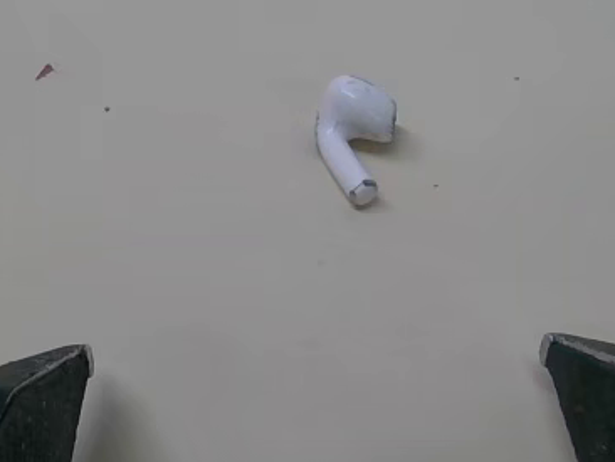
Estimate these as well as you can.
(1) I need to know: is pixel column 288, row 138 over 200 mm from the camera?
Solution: Nope.
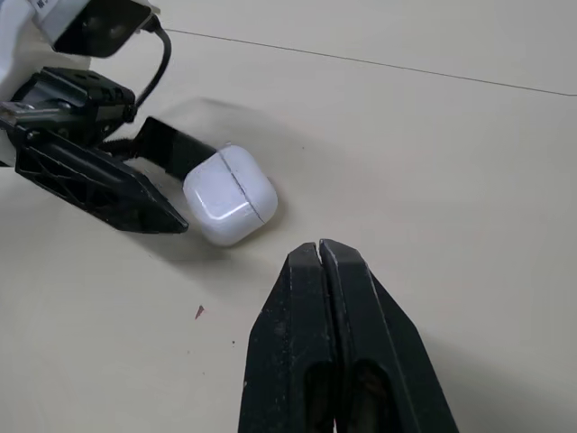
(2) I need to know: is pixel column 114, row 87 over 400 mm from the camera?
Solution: Nope.
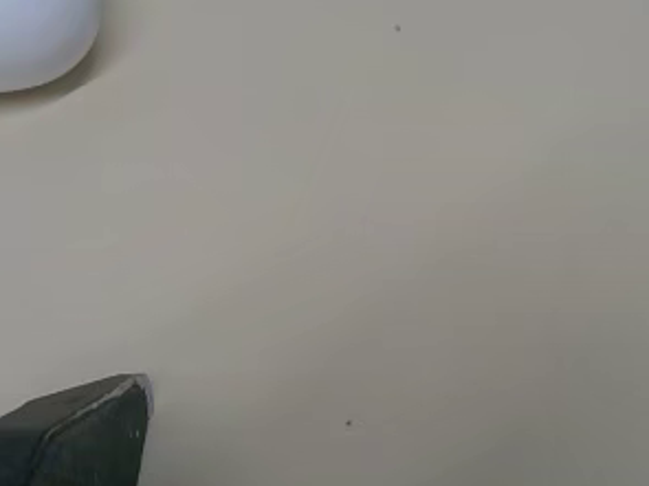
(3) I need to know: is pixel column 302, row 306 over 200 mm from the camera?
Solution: Nope.
